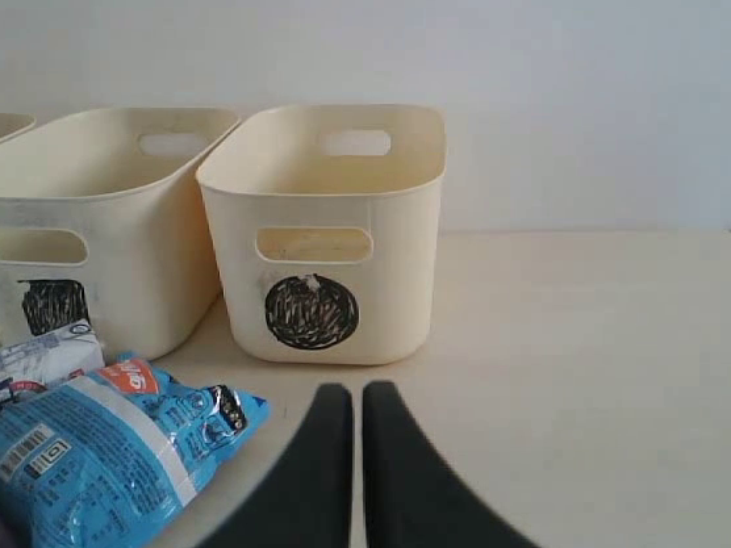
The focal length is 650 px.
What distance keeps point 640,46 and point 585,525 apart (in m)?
0.43

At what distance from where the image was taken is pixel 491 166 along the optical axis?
65.8 centimetres

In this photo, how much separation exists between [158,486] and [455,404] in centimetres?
20.4

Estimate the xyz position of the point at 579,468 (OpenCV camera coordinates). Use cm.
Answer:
(12.8, 11.6, 39.6)

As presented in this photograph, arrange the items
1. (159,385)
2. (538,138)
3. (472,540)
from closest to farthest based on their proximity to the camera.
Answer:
(472,540) → (159,385) → (538,138)

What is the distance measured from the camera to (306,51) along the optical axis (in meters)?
0.60

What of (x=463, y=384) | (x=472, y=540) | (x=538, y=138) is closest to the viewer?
(x=472, y=540)

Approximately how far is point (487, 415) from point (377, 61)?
34.7 centimetres

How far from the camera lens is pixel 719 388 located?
1.501 feet

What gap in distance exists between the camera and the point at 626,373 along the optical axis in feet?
1.56

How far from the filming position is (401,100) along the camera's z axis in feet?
2.06

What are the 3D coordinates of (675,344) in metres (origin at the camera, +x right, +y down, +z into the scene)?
(0.238, 0.054, 0.505)

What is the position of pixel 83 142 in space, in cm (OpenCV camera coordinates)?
(-27.3, -12.7, 62.5)

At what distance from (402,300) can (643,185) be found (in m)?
0.34

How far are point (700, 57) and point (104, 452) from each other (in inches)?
23.08

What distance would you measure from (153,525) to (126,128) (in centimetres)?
43.4

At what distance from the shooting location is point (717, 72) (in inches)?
23.66

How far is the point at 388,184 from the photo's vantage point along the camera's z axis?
2.087ft

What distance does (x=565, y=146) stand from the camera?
644mm

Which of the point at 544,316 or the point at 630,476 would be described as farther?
the point at 544,316

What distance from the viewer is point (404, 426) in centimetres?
9.8

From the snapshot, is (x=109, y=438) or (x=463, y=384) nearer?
(x=109, y=438)

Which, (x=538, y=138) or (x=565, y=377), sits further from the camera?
(x=538, y=138)
